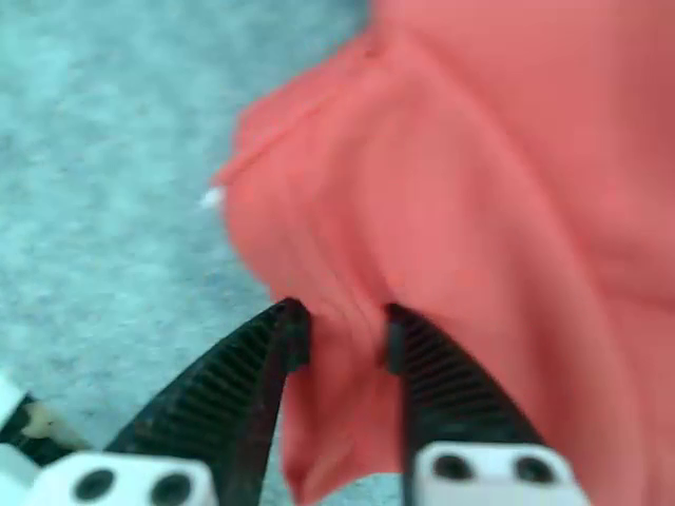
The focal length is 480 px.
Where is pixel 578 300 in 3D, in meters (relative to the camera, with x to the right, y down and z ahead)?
(0.053, 0.012, 0.104)

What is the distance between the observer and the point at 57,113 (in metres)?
0.096

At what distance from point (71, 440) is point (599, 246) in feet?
0.517

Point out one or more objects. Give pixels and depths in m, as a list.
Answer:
- red shirt [485,190]: 0.098 m

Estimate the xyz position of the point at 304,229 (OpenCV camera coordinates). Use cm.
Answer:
(-0.6, -0.4, 10.3)

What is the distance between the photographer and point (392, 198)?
102 millimetres

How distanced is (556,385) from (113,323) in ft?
0.365

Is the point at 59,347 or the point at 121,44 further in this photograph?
the point at 59,347

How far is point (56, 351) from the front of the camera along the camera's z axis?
13.1 cm

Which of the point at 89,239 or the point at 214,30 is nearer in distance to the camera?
the point at 214,30

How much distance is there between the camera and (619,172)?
3.70 inches

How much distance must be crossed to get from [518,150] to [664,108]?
2.6 centimetres

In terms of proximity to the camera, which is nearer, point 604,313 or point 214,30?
point 214,30

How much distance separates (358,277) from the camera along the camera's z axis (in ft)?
0.358

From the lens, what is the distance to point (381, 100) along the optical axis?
9.1cm

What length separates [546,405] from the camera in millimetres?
119

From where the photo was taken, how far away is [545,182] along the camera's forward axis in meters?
0.097
